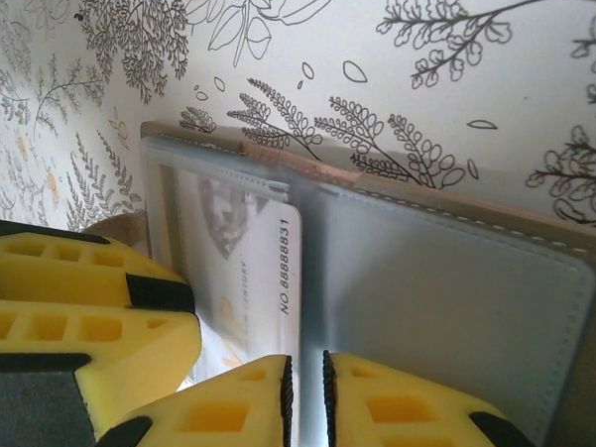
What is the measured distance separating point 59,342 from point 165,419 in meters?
0.043

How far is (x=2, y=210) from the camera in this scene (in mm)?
400

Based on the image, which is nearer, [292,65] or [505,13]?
[505,13]

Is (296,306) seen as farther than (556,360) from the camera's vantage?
Yes

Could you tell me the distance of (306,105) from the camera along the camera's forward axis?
94mm

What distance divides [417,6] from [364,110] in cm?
2.2

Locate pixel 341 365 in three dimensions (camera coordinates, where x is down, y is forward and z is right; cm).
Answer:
(3.0, 8.2, 0.9)

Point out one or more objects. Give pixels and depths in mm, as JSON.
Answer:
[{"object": "white table cover", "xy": [429, 66], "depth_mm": 71}, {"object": "white plastic card", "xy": [261, 283], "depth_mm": 106}, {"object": "flat open card holder", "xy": [448, 283], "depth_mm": 71}]

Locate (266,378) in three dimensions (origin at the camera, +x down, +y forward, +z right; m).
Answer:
(0.031, 0.078, -0.006)

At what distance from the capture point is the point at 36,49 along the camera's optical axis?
0.212 m

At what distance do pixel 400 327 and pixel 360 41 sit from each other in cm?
6.0

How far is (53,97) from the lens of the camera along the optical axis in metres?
0.214

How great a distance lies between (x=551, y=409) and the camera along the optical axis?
0.063 m

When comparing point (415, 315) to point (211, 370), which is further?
point (211, 370)

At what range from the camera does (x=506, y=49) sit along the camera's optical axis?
0.062 m

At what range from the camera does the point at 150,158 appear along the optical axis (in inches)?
5.35

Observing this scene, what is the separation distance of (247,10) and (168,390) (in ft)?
0.346

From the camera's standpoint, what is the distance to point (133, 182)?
170 millimetres
